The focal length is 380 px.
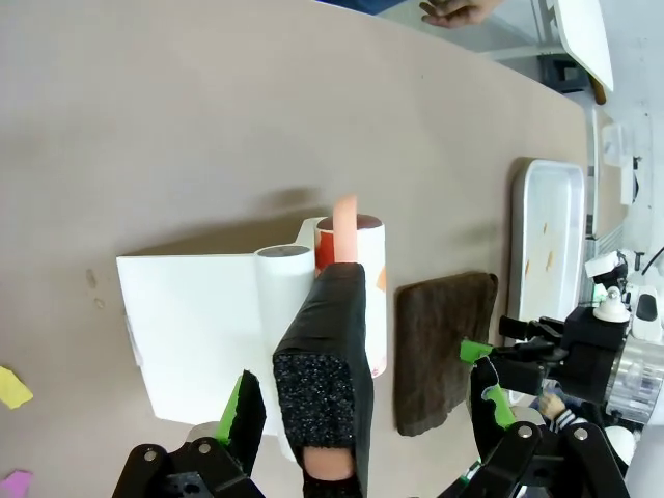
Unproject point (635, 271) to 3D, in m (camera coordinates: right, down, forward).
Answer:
(1.942, 0.106, 1.853)

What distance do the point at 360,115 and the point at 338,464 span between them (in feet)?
0.793

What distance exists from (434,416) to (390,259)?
19.0cm

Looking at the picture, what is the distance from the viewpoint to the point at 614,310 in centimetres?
27.4

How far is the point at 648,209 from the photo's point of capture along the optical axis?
7.303ft

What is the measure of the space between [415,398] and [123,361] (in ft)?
0.891

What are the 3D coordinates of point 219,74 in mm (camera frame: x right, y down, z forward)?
(-67, -108, 200)

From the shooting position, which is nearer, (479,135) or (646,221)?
(479,135)

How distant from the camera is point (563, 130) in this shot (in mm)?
571

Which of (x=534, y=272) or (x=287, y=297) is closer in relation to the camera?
(x=287, y=297)

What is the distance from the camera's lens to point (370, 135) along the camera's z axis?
0.281 meters

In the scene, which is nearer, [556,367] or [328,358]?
[328,358]

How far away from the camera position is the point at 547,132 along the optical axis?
513mm

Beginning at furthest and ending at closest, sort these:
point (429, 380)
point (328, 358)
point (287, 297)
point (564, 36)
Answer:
point (564, 36), point (429, 380), point (287, 297), point (328, 358)

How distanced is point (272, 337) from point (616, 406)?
31.1 centimetres

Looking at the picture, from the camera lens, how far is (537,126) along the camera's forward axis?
485 mm

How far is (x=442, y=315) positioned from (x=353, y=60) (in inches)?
9.83

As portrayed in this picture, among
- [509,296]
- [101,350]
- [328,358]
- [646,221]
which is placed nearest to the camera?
[328,358]

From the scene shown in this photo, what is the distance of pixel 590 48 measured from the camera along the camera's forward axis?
744 millimetres

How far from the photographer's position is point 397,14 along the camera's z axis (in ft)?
4.153

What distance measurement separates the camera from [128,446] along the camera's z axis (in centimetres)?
19.4

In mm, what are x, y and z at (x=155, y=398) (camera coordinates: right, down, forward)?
(-107, 87, 199)

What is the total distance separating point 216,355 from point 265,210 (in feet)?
0.321
